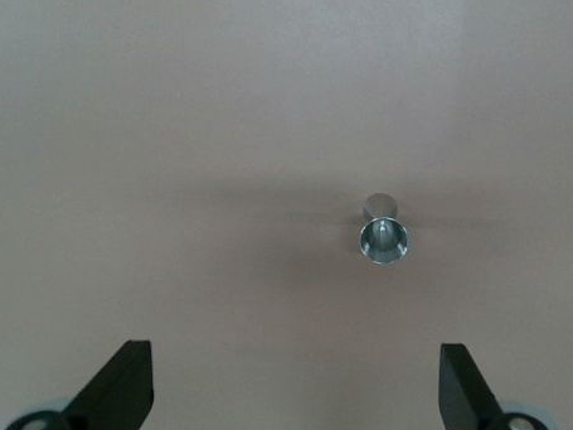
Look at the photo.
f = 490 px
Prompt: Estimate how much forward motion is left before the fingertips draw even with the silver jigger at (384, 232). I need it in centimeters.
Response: 34.0 centimetres

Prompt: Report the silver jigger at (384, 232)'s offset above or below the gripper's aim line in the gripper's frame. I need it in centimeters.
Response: 3.7 centimetres down

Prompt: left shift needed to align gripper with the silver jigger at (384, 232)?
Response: no

